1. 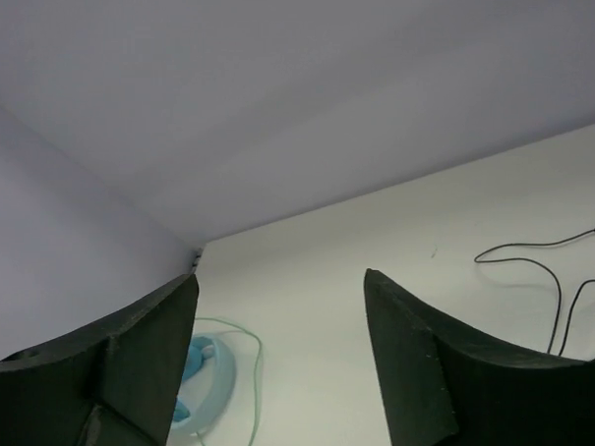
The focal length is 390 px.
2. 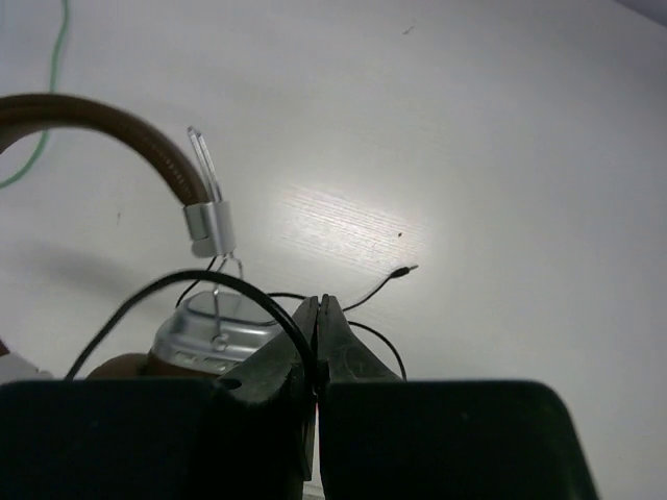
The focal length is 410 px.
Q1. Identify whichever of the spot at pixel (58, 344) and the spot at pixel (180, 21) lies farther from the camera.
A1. the spot at pixel (180, 21)

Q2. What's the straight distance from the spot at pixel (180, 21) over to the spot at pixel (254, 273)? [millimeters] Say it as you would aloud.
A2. two hundred seventy-three millimetres

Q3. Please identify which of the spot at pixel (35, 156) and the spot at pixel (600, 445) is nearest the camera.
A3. the spot at pixel (35, 156)

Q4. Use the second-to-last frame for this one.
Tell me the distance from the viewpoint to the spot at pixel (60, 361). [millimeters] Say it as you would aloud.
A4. sixty-six millimetres

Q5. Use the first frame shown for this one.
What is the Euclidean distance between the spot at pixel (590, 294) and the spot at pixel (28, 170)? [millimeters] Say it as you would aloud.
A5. one thousand twenty-one millimetres

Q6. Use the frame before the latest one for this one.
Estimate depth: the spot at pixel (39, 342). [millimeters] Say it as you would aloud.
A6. seven hundred sixty-three millimetres

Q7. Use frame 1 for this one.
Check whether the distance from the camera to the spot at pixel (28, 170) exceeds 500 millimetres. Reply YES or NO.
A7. YES

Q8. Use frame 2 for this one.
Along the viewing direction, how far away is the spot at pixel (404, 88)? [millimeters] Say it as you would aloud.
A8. four hundred seventy-two millimetres

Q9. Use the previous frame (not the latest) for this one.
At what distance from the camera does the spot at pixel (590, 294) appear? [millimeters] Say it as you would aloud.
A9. four hundred seventy millimetres

